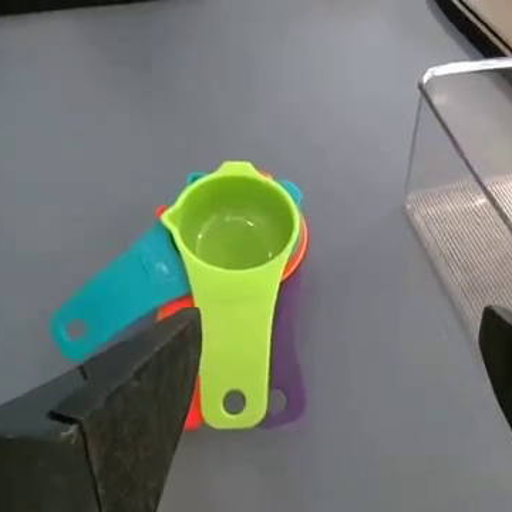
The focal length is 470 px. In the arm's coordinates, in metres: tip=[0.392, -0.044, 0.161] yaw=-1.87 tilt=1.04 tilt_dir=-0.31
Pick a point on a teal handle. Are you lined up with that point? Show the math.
Teal handle: at (142, 282)
Where the gripper would land if it went straight down: (317, 492)
Offset right in the picture ≈ -0.088 m
Offset up in the picture ≈ 0.078 m
Picture right, in the arm's axes = (cos(yaw), sin(yaw)) = (cos(-1.87), sin(-1.87)) = (-0.295, -0.956)
Picture up, in the arm's axes = (-sin(yaw), cos(yaw)) = (0.956, -0.295)
Move = offset right × picture right + offset up × picture up = -0.088 × (-0.295, -0.956) + 0.078 × (0.956, -0.295) = (0.101, 0.061) m
Target = tip + move = (0.392, -0.044) + (0.101, 0.061) = (0.493, 0.017) m
Length of the move = √(0.101² + 0.061²) = 0.118 m
Lined up (within 0.02 m)? 0.118 ≥ 0.02, so no
